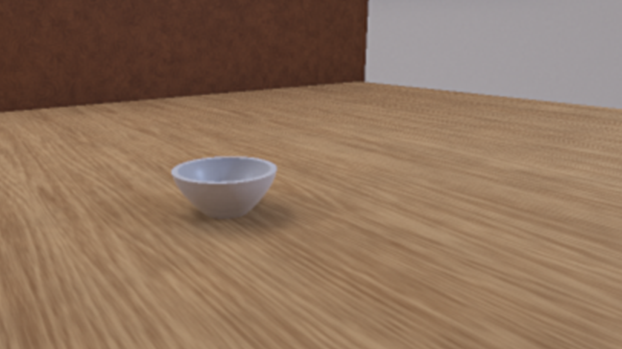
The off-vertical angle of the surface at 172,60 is 0°.
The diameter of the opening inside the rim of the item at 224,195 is 7.2 centimetres.
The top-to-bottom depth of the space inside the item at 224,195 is 2.9 centimetres.
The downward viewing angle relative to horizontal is 15°.
